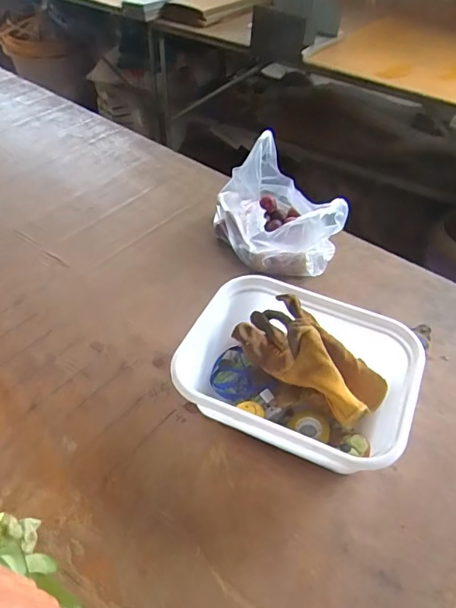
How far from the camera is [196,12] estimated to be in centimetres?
186.0

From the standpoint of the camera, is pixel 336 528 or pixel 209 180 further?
pixel 209 180

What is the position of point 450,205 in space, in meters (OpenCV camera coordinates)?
(0.874, -0.389, 1.822)

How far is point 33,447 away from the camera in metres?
0.612

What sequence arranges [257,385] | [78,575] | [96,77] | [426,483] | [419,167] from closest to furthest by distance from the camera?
1. [78,575]
2. [426,483]
3. [257,385]
4. [419,167]
5. [96,77]

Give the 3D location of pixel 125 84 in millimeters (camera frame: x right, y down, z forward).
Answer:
(-504, -1075, 2272)

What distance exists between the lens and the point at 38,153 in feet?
3.622

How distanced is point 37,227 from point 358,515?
2.583ft

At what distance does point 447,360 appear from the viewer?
0.720m

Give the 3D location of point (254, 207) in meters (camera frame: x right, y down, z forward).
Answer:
(0.050, -0.182, 0.874)

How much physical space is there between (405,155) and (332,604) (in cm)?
176.6

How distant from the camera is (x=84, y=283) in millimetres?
841

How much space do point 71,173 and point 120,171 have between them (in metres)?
0.110

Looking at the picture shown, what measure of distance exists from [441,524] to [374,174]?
1.651 m

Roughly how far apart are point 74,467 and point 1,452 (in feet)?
0.320

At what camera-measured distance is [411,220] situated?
1920 mm

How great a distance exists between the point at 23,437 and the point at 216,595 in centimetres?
32.2

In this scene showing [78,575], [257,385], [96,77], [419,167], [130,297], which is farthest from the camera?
[96,77]

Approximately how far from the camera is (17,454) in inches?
23.85

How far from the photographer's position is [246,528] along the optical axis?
55.1 cm

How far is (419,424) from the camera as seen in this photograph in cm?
64.6

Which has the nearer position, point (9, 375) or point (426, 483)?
point (426, 483)

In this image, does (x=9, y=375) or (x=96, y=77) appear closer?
(x=9, y=375)
